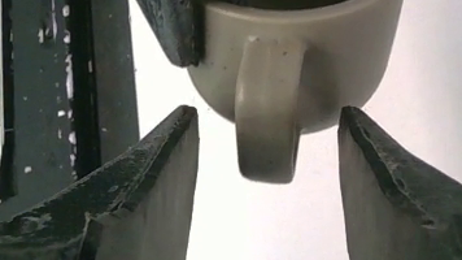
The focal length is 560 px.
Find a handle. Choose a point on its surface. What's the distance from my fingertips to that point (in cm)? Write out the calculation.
Where the fingertips would meet: at (268, 118), depth ≈ 14.9 cm
Handle: at (267, 86), depth ≈ 12.5 cm
Ahead = object depth - fingertip depth = 12.5 - 14.9 = -2.4 cm
Right of the fingertips ≈ 0.0 cm
Down from the fingertips ≈ -1.0 cm
Distance = sqrt(ahead^2 + right^2 + down^2) = sqrt((-2.4)^2 + 0.0^2 + (-1.0)^2) = 2.6 cm
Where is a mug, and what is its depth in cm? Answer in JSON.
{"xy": [299, 47], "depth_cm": 12.7}
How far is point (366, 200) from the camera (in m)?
0.11
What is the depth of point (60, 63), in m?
0.35
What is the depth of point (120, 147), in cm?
33.2
